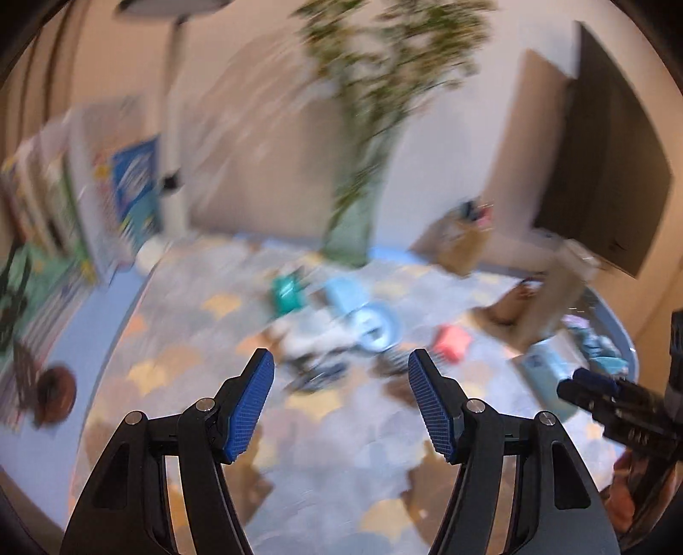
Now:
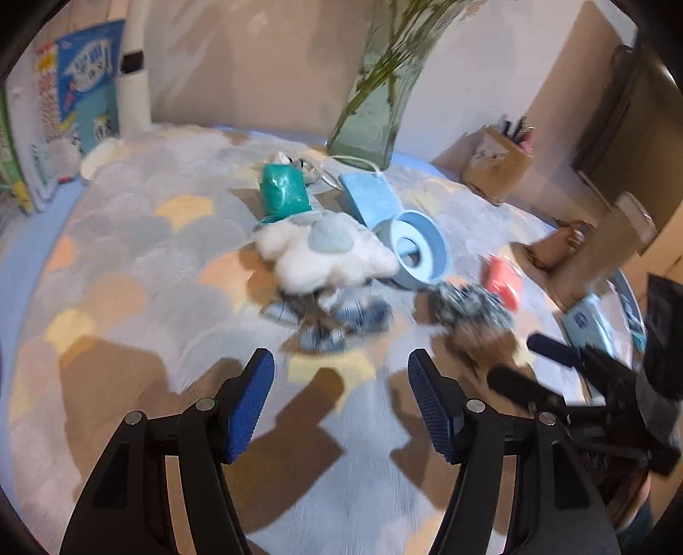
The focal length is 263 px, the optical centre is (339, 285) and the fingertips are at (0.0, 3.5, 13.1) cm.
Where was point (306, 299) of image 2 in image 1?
[299, 362]
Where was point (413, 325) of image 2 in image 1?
[370, 377]
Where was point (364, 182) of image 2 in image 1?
[340, 285]
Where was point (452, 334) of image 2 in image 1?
[398, 383]
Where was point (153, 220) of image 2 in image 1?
[201, 311]
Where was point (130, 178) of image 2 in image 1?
[181, 278]
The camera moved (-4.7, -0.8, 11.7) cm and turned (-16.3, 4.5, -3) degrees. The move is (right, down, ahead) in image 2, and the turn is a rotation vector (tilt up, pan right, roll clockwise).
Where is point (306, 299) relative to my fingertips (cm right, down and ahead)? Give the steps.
Match in image 1: (299, 362)
Lens distortion: too large to triangulate
Depth by eye ~ 16.4 cm
Right of the camera = (x - centre x) * depth / focal length = (306 - 339) * 16.4 / 263 = -2.1 cm
Down from the camera = (y - centre y) * depth / focal length = (299 - 285) * 16.4 / 263 = 0.9 cm
From the fingertips = (right, down, depth) - fingertips = (-2.1, 0.9, 16.4) - (0.0, 3.5, 13.1) = (-2.1, -2.6, 3.3) cm
Would the fingertips close on that exact spot? no
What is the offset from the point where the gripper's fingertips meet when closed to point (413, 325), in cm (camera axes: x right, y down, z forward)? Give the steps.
Match in image 1: (370, 377)
Lens distortion: small
With the camera's turn undone = (370, 377) rotated by (16.3, -4.5, 3) degrees = (345, 299)
Disparity in x = 345 - 413 = -68 px
Pixels from centre = 345 - 339 = 6 px
Depth = (focal length * move right - pixels from centre * move ahead) / disparity = (263 * (-4.7) - 6 * 11.7) / (-68) = (-1236.1 - 70.2) / (-68) = -1306.3 / (-68) = 19.2 cm
Right of the camera ~ 5.7 cm
Down from the camera ~ 3.1 cm
From the fingertips = (right, down, depth) - fingertips = (5.7, 3.1, 19.2) - (0.0, 3.5, 13.1) = (5.7, -0.4, 6.1) cm
Would the fingertips close on that exact spot? no
